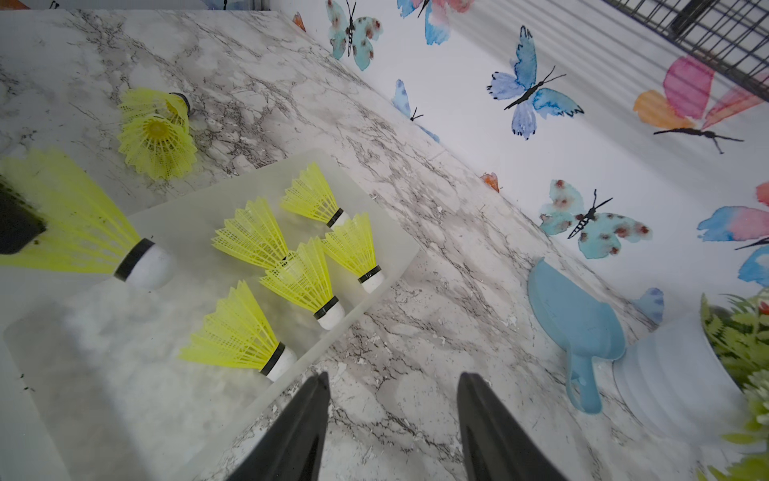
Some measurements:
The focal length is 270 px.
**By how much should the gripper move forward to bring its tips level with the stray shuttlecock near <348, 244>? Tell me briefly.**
6.9 inches.

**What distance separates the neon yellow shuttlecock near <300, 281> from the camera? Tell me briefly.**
Maybe 9.1 inches.

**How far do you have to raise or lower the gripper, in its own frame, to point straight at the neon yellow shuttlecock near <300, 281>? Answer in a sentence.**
Move the gripper 1.8 inches down.

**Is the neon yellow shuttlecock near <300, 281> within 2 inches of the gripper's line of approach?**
no

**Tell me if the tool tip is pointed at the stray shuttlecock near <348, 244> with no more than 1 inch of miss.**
no

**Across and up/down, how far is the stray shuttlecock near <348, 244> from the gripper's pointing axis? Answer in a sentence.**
Move the gripper 1.6 inches left and 1.4 inches down.

